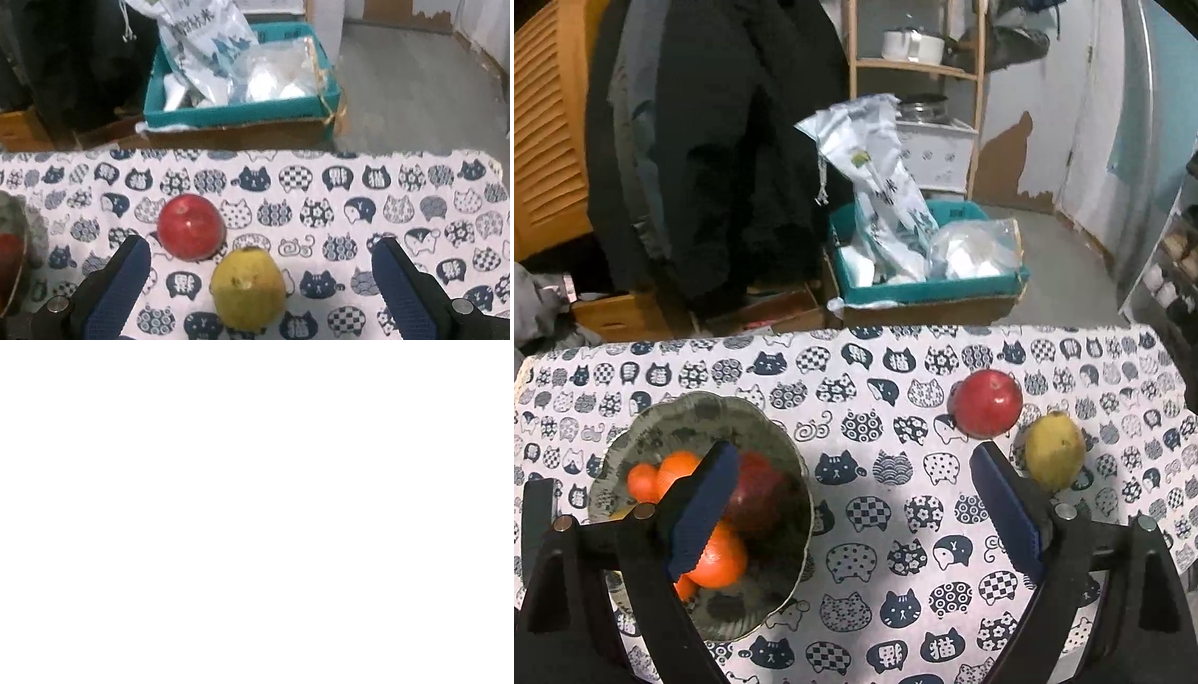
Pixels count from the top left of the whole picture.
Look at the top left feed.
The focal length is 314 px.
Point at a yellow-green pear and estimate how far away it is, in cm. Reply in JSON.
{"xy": [248, 289], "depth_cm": 25.7}
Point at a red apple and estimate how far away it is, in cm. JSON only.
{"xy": [190, 227], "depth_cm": 29.7}
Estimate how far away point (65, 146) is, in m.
0.908
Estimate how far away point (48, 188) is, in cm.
38.0
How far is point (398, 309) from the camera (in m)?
0.084
